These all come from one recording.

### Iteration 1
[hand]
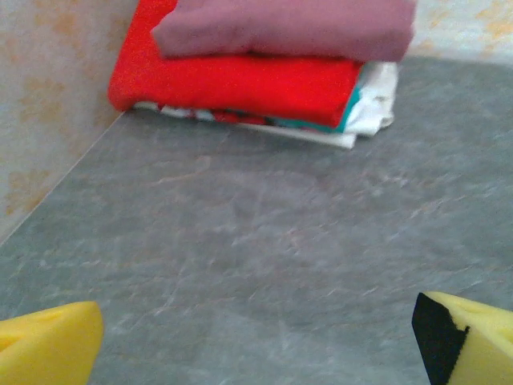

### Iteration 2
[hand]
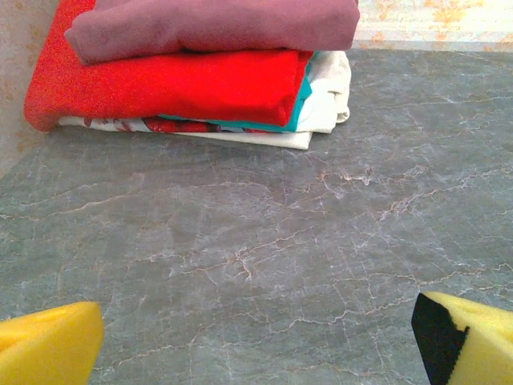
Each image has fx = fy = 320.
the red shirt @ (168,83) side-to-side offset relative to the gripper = 3 inches to the left
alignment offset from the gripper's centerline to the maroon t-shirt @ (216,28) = 1 inch to the left, then 3 inches up
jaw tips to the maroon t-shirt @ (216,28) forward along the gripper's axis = 8 inches
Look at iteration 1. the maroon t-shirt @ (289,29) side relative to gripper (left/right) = right
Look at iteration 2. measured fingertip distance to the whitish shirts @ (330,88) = 9 inches
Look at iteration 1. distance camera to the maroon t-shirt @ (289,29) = 11 inches
